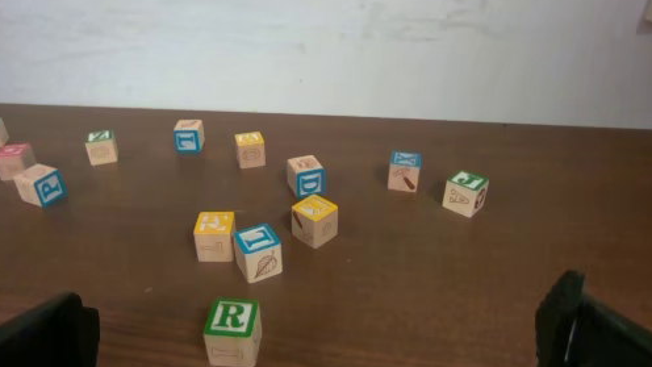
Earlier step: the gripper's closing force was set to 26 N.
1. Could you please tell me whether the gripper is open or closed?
It is open.
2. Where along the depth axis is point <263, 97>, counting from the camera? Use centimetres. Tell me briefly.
Close to 62.0 centimeters.
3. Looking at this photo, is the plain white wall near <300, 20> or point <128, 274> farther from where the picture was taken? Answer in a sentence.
The plain white wall near <300, 20> lies farther out.
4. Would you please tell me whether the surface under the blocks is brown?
Yes, the surface under the blocks is brown.
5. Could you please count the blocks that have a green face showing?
There are three blocks with a green face showing.
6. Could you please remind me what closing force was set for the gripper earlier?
26 N
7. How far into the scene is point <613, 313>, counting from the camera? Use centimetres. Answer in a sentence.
It's 8.1 centimeters away.
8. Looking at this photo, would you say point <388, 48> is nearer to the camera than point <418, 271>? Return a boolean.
false
